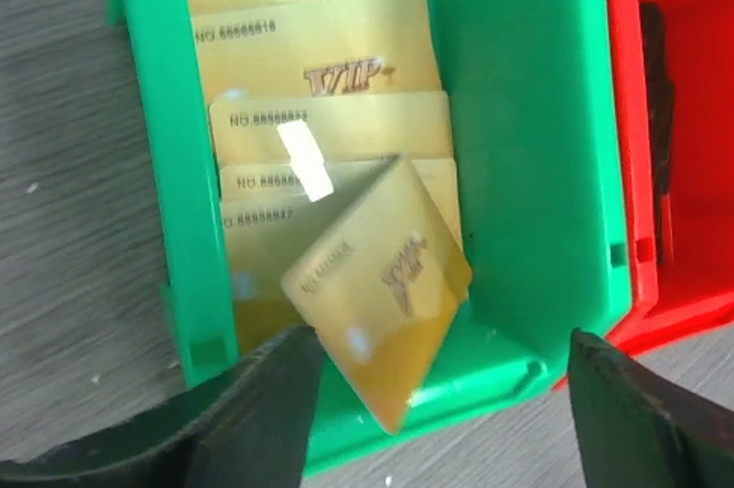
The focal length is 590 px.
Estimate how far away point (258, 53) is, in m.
0.186
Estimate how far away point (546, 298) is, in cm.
19.7
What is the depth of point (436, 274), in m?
0.207
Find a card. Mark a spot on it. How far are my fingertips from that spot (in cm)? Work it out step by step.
Where the fingertips would meet: pixel (441, 342), depth ≈ 14.9 cm
Card: pixel (348, 44), depth ≈ 20.0 cm
Ahead = object depth - fingertip depth = 20.0 - 14.9 = 5.1 cm
Right of the fingertips ≈ -3.3 cm
Down from the fingertips ≈ -9.5 cm
Distance = sqrt(ahead^2 + right^2 + down^2) = sqrt(5.1^2 + (-3.3)^2 + (-9.5)^2) = 11.3 cm
